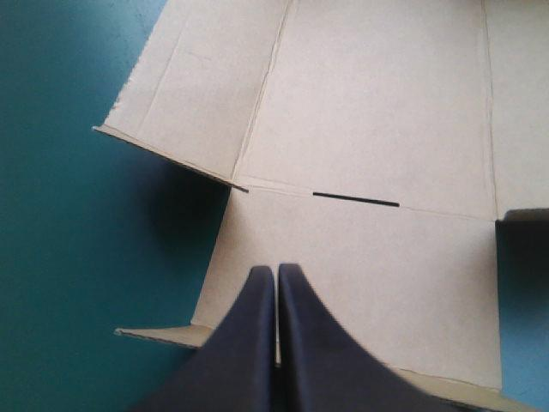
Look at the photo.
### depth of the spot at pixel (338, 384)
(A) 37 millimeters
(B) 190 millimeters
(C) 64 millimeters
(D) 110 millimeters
C

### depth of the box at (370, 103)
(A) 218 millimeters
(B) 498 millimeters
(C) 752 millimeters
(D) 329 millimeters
D

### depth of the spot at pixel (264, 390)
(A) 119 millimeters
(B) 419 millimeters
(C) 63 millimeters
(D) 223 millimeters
C

